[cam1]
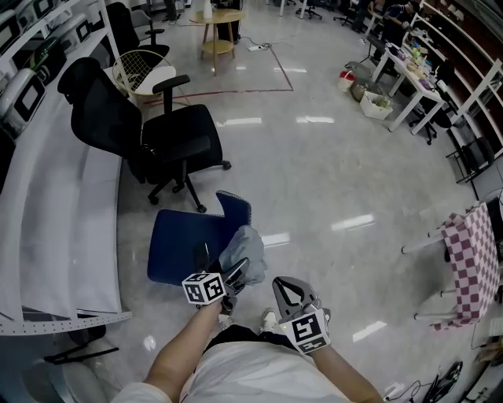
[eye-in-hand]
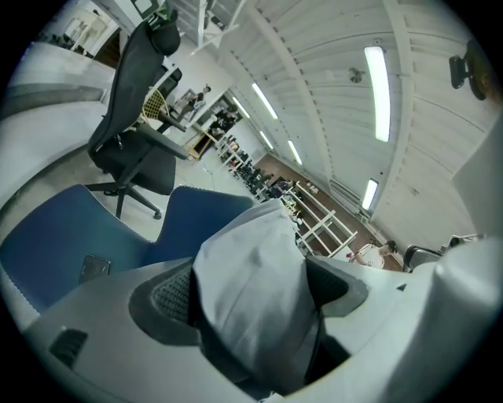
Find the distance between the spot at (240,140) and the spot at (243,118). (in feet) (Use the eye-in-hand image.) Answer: 3.4
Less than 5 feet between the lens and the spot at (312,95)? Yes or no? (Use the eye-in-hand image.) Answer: no
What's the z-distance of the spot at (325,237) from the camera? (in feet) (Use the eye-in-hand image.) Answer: 11.2
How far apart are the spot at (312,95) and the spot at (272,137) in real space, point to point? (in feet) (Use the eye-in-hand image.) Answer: 9.5
